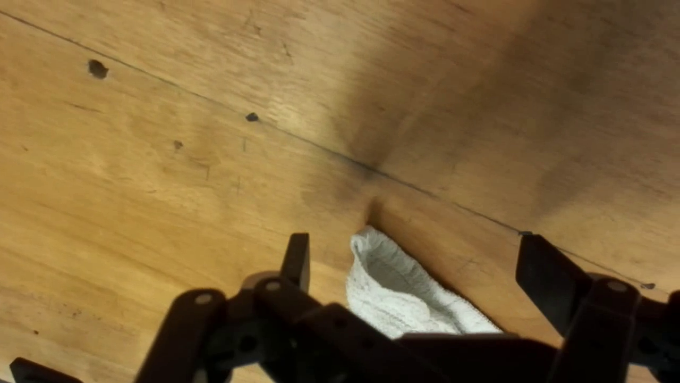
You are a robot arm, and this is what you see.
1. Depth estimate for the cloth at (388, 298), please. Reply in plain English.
Seen from the camera, the cloth at (388, 298) lies at a depth of 20.9 centimetres.
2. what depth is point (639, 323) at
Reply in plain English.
From where the picture was taken, point (639, 323) is about 11.0 centimetres away.
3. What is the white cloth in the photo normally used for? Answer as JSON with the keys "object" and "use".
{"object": "white cloth", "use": "wiping or drying"}
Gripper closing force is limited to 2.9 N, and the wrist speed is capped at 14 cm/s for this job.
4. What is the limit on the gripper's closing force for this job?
2.9 N
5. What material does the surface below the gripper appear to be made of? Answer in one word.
Wood
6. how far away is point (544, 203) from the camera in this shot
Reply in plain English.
Along the camera's viewing axis, point (544, 203) is 17.8 centimetres out.
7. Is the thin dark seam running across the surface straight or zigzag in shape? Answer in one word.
Straight
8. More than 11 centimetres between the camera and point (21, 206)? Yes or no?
Yes
